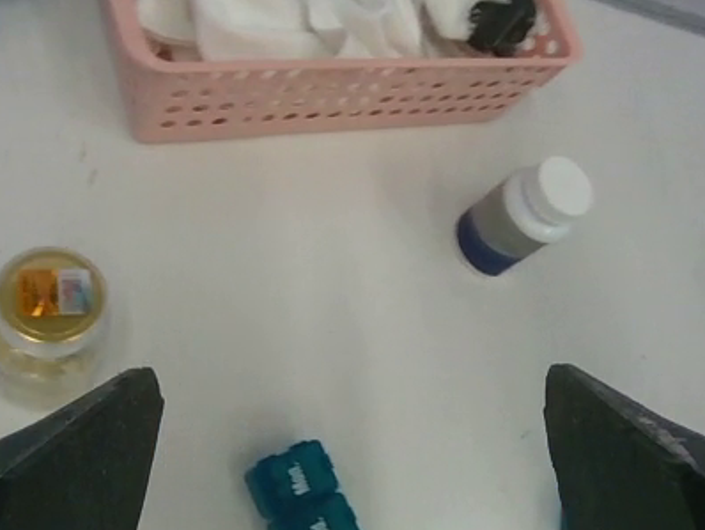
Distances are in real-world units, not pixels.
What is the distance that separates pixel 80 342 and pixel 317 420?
15.4 cm

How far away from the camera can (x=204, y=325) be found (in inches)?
14.61

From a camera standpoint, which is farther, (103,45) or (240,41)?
(103,45)

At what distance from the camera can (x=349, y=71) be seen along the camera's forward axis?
1.273ft

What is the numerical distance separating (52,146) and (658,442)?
1.173 feet

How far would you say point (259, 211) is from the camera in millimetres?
410

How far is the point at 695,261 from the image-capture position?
21.69 inches

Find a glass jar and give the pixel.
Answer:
[45,325]

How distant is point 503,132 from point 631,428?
0.44 m

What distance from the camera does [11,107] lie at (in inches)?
14.73

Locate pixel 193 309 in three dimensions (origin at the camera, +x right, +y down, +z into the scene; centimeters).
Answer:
(-8.5, 2.4, 37.2)

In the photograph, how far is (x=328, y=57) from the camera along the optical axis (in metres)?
0.40

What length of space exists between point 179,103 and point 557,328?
282mm

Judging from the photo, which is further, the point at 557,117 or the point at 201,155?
the point at 557,117

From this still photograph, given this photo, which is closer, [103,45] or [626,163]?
[103,45]

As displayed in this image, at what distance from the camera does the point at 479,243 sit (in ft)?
1.43

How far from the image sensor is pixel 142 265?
14.57 inches

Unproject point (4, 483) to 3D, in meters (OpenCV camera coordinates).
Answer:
(-0.043, 0.027, 0.085)
